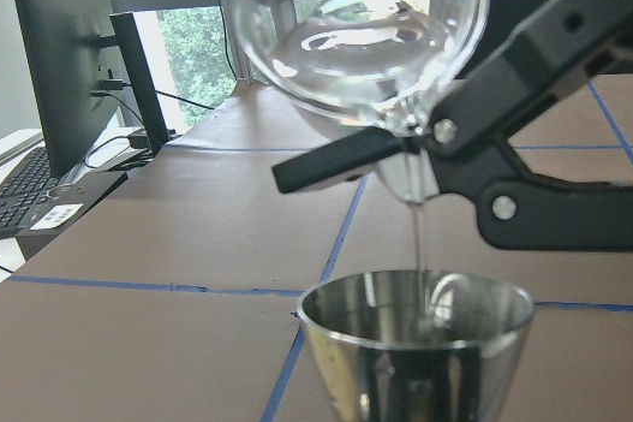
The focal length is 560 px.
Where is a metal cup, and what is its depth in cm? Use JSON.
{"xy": [416, 361], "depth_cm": 16.7}
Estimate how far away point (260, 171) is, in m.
0.915
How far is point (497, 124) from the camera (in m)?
0.134
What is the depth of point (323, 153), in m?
0.165
